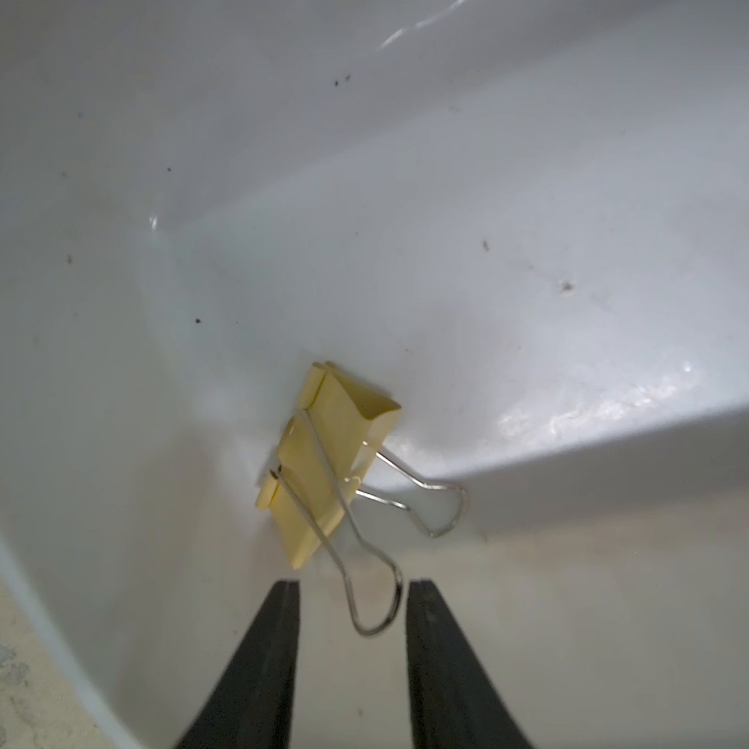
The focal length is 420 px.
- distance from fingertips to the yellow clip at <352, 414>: 4.1 cm
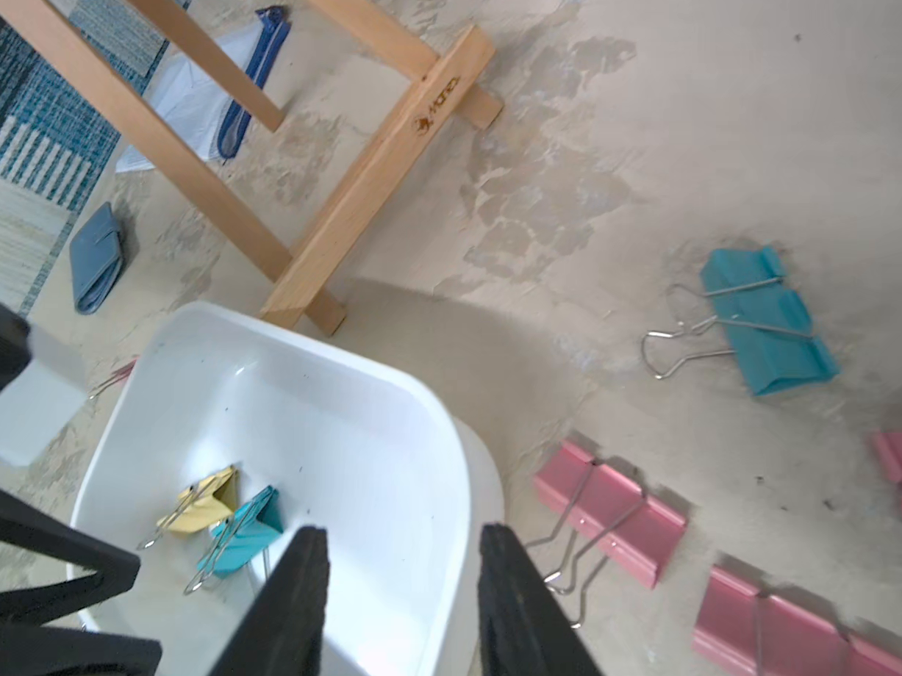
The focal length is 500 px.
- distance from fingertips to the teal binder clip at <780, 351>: 16.6 cm
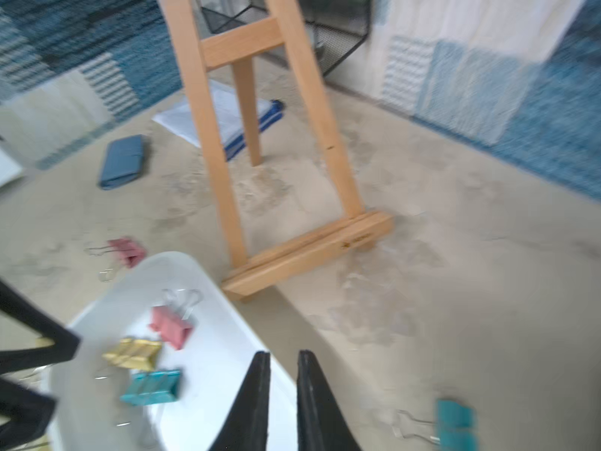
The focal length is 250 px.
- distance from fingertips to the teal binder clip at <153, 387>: 23.3 cm
